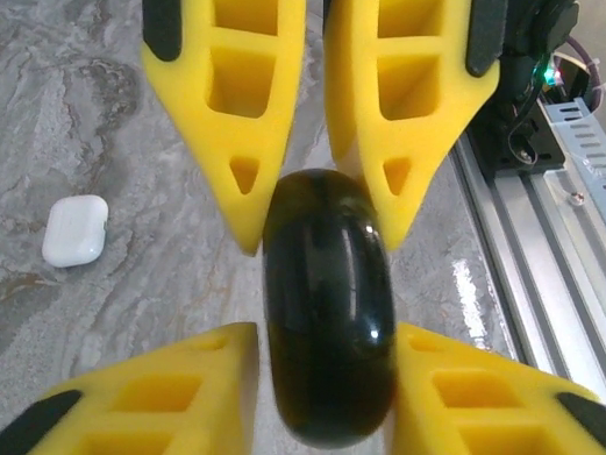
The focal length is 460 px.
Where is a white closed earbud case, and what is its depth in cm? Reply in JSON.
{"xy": [75, 232], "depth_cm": 34.7}
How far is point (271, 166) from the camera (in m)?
0.076
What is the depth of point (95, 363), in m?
0.310
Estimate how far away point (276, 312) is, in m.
0.068
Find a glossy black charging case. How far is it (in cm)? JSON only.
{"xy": [327, 292], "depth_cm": 6.5}
